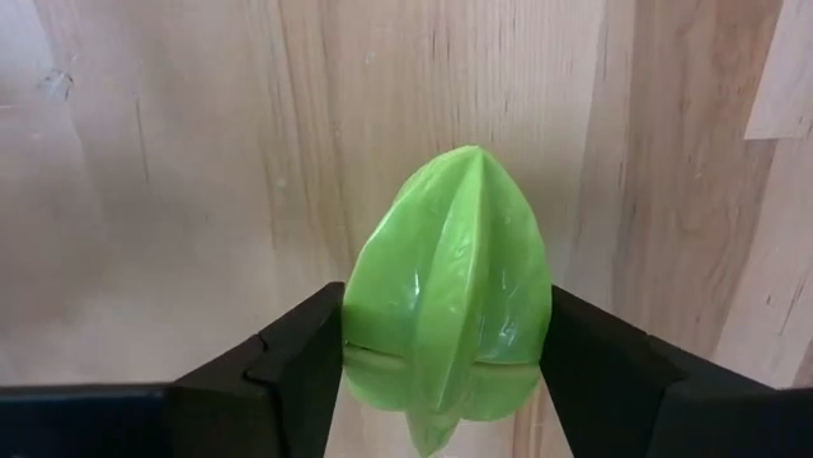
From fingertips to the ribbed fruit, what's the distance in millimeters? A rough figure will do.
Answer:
28 mm
